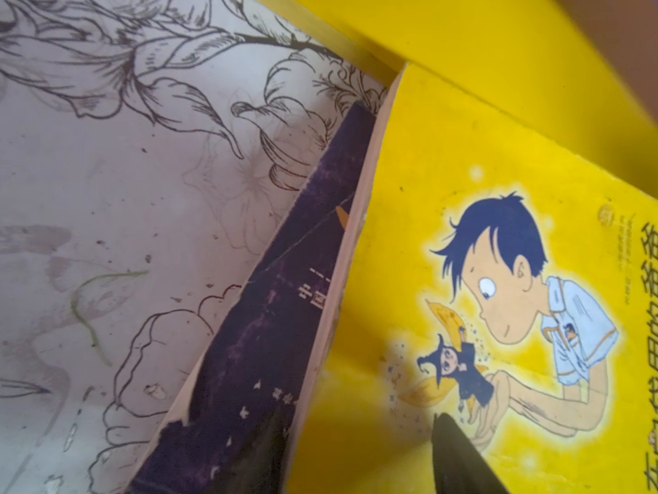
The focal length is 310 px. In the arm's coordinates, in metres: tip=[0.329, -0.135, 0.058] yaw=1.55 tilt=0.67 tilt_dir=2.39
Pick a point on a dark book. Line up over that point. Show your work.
Dark book: at (268, 296)
Spot straight below the gripper: (354, 433)
Gap right in the picture ≈ -0.021 m
Gap up in the picture ≈ 0.039 m
Picture right, in the arm's axes = (cos(yaw), sin(yaw)) = (cos(1.55), sin(1.55)) = (0.021, 1.000)
Picture up, in the arm's axes = (-sin(yaw), cos(yaw)) = (-1.000, 0.021)
Move = gap right × picture right + gap up × picture up = -0.021 × (0.021, 1.000) + 0.039 × (-1.000, 0.021) = (-0.039, -0.020) m
New position = tip + move = (0.329, -0.135) + (-0.039, -0.020) = (0.290, -0.155) m
Distance to move = √((-0.039)² + (-0.020)²) = 0.044 m
Lined up to begin with (within 0.02 m)? 0.044 ≥ 0.02, so no
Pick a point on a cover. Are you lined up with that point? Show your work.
Cover: at (551, 226)
Spot straight below the gripper: (354, 433)
Gap right in the picture ≈ 0.084 m
Gap up in the picture ≈ 0.063 m
Picture right, in the arm's axes = (cos(yaw), sin(yaw)) = (cos(1.55), sin(1.55)) = (0.021, 1.000)
Picture up, in the arm's axes = (-sin(yaw), cos(yaw)) = (-1.000, 0.021)
Move = gap right × picture right + gap up × picture up = 0.084 × (0.021, 1.000) + 0.063 × (-1.000, 0.021) = (-0.061, 0.085) m
New position = tip + move = (0.329, -0.135) + (-0.061, 0.085) = (0.268, -0.050) m
Distance to move = √((-0.061)² + 0.085²) = 0.105 m
Lined up (within 0.02 m)? 0.105 ≥ 0.02, so no
